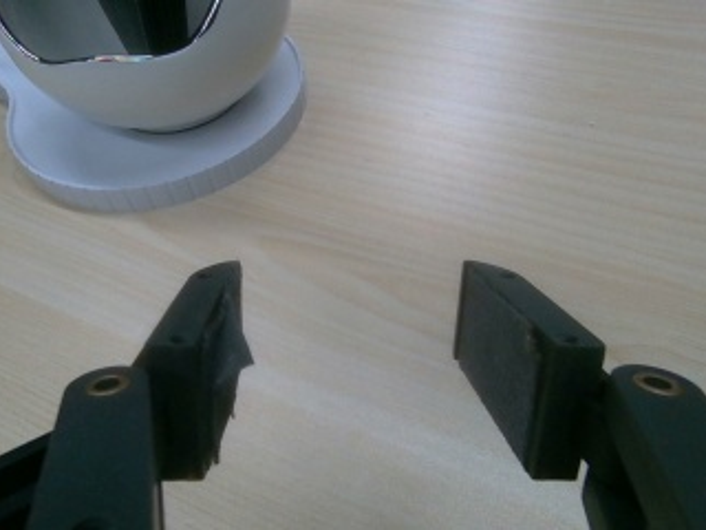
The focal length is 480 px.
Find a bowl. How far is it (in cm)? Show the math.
Pixel: (148, 62)
Edge pixels: (18, 66), (265, 66)
Span in pixels = 265 - 18 = 247 px
Real span ~ 10.2 cm
Depth = focal length * real span / span in pixels = 480 * 10.2 / 247 = 19.8 cm
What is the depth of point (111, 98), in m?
0.200
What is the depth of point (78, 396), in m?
0.065
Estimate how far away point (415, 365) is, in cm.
16.9
